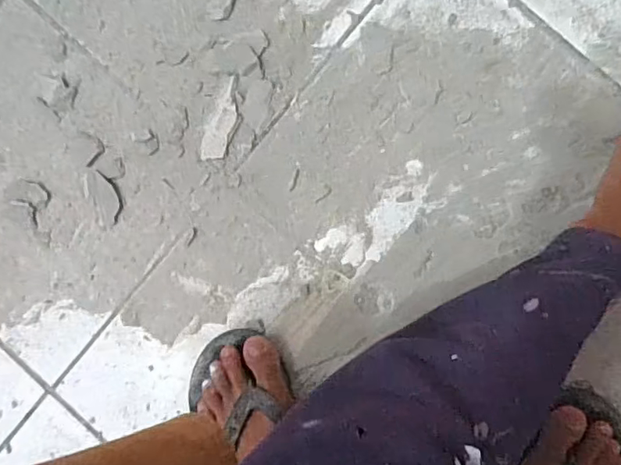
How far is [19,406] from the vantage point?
58.3 centimetres

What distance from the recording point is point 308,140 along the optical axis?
1.631ft

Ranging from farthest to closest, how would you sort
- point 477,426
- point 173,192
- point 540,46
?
1. point 173,192
2. point 540,46
3. point 477,426

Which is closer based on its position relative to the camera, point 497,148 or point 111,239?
point 497,148

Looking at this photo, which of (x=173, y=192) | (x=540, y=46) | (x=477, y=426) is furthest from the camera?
(x=173, y=192)

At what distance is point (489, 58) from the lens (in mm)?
461

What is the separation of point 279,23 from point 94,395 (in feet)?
1.420

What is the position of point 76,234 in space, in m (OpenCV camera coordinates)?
(-0.242, 0.002, 0.549)

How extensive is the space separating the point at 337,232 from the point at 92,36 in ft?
1.028

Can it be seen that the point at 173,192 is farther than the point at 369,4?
Yes

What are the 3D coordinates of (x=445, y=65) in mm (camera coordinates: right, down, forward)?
(125, -154, 468)

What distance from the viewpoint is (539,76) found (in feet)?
1.489

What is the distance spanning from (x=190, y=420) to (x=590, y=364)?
13.96 inches

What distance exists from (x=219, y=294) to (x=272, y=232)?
0.274ft

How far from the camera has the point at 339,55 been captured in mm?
486

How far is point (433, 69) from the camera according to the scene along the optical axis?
0.470 metres

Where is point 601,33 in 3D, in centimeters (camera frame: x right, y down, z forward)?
(25.7, -17.6, 44.2)

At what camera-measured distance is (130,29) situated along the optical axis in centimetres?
52.0

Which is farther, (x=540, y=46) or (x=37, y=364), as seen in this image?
(x=37, y=364)

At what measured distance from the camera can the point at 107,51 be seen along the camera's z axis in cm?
52.7

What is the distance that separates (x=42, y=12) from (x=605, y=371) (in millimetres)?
646

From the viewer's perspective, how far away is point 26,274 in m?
0.563

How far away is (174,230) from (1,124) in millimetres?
209
